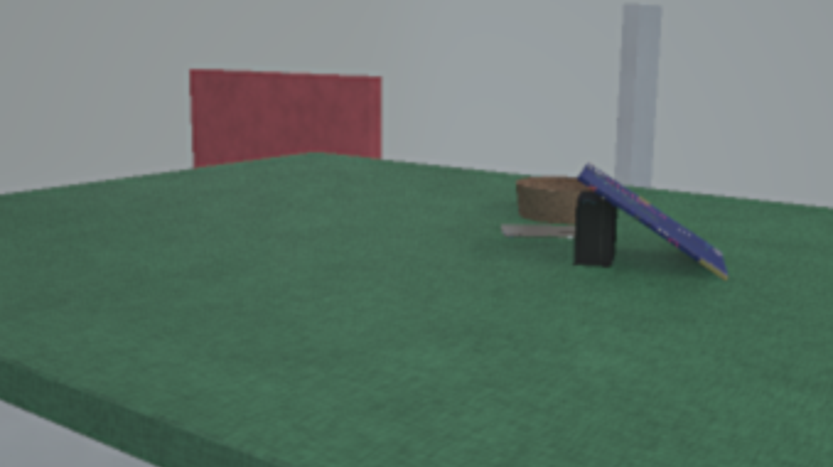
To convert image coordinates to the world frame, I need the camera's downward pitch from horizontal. approx. 12 deg
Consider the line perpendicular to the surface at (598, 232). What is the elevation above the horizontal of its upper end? approx. 0 deg
